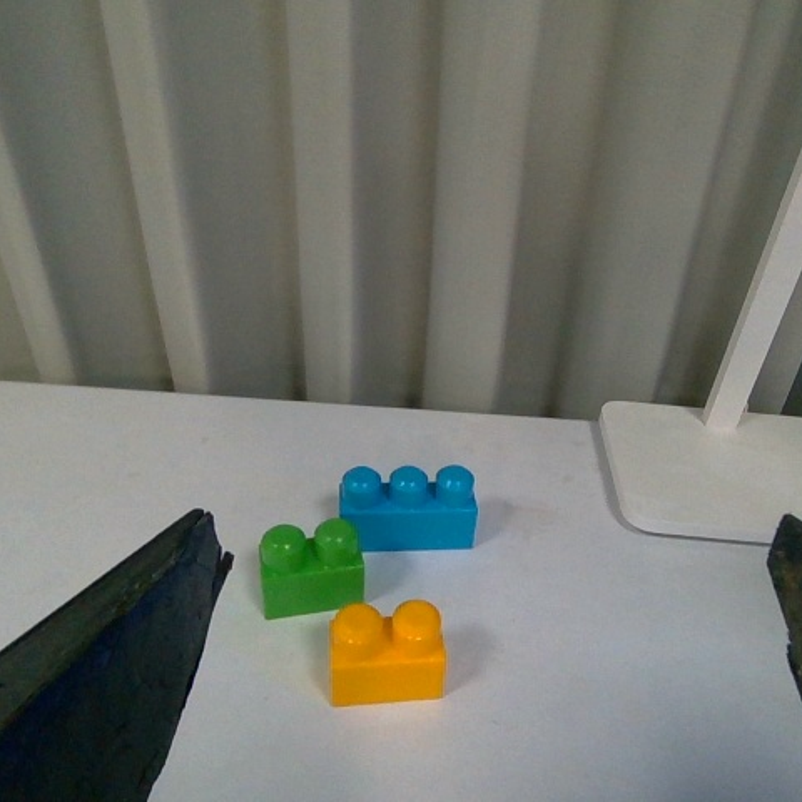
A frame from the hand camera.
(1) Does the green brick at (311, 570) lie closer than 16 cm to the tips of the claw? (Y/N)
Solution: N
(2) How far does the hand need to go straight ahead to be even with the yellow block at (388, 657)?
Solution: 171 mm
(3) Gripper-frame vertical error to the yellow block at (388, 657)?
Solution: 234 mm down
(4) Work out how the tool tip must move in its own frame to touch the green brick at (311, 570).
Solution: 80 mm left, 227 mm down and 231 mm forward
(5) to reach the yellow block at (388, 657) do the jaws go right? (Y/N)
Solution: N
